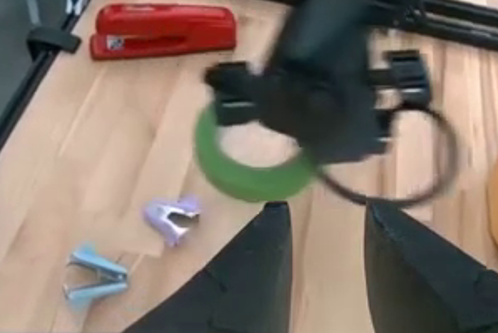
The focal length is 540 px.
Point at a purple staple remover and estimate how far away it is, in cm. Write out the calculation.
Pixel: (161, 210)
Edge pixels: (156, 229), (193, 197)
Size in the image = √((193 - 156)² + (229 - 197)²) = 49 px
Physical size ≈ 4.8 cm
Distance = focal length × physical size / size in the image = 540 × 4.8 / 49 = 52.9 cm
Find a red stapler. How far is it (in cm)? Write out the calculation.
Pixel: (142, 29)
Edge pixels: (96, 31), (234, 31)
Size in the image = 234 - 96 = 138 px
Physical size ≈ 16.8 cm
Distance = focal length × physical size / size in the image = 540 × 16.8 / 138 = 65.7 cm
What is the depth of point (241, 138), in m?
0.629
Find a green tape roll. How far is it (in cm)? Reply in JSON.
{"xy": [258, 184], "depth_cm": 46.8}
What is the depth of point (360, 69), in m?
0.310
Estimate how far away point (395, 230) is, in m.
0.089
